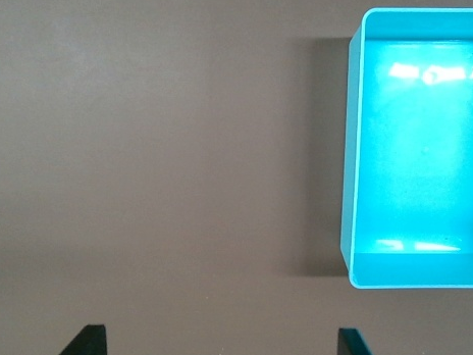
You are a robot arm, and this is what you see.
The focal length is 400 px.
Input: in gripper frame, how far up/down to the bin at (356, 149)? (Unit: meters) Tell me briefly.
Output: Move 0.075 meters up.
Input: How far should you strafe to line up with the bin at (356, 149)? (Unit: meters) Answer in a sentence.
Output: The left/right displacement of the bin at (356, 149) relative to the tool tip is 0.134 meters to the right.
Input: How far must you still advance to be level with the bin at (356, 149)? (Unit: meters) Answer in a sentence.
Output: Along the tool axis, the bin at (356, 149) sits beyond the tool tip by 0.302 meters.
